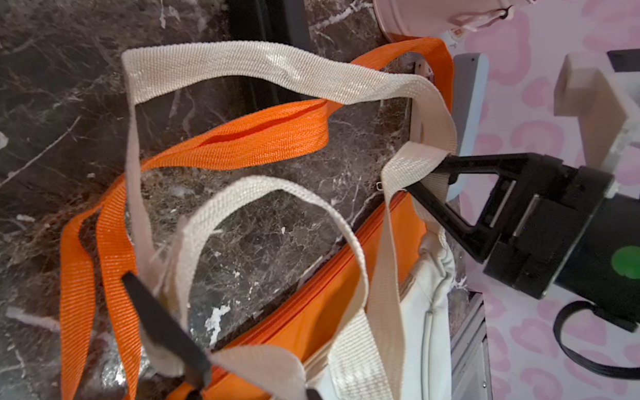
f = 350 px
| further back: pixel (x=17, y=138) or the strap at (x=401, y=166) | strap at (x=401, y=166) |
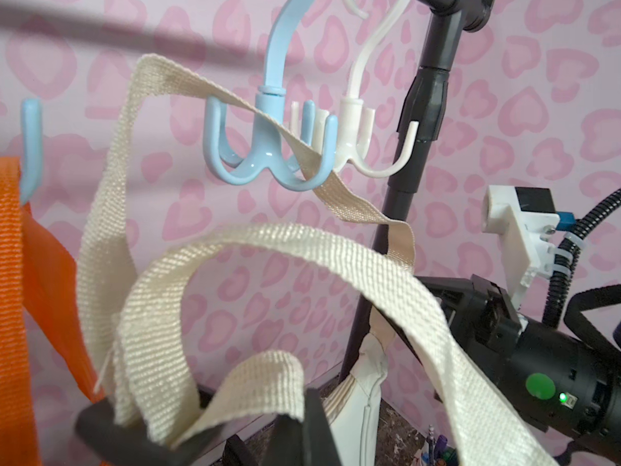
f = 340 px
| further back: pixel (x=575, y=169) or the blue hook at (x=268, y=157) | pixel (x=575, y=169) |
